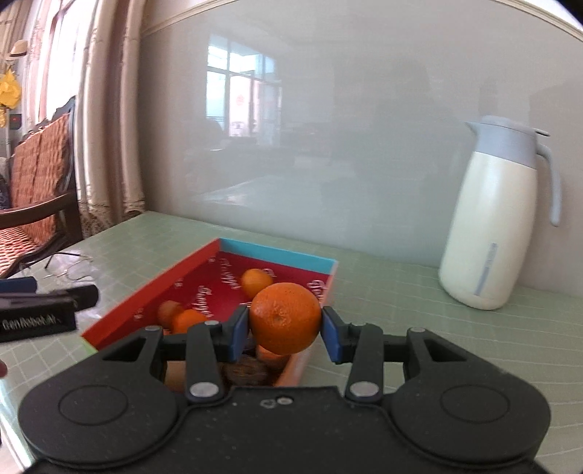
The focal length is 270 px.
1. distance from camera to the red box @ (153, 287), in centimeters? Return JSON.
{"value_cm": 26.0}
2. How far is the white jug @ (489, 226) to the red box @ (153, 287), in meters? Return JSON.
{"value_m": 0.405}
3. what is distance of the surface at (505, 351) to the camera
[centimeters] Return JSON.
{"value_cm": 23.1}
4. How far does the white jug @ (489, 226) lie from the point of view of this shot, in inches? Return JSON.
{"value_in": 10.8}
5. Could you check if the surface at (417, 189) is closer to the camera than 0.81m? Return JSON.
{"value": true}
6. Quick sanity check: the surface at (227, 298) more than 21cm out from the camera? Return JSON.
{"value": true}
